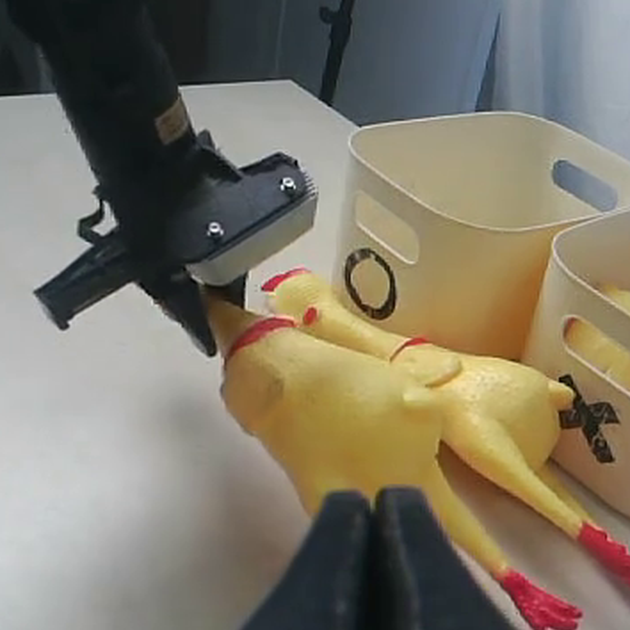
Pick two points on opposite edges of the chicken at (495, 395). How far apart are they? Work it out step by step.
Actual size ~ 7.1 cm
Opposite edges: (455, 450), (519, 365)
Size in pixels = sqrt((519 - 455)**2 + (450 - 365)**2) = 106 px
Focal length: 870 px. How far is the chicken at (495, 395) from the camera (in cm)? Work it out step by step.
Depth = focal length * actual size / size in pixels = 870 * 7.1 / 106 = 58.3 cm
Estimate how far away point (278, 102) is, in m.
1.102
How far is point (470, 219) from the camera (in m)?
0.830
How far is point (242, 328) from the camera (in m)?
0.439
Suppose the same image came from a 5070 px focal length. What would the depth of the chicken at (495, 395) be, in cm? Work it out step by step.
Depth = focal length * actual size / size in pixels = 5070 * 7.1 / 106 = 339.6 cm
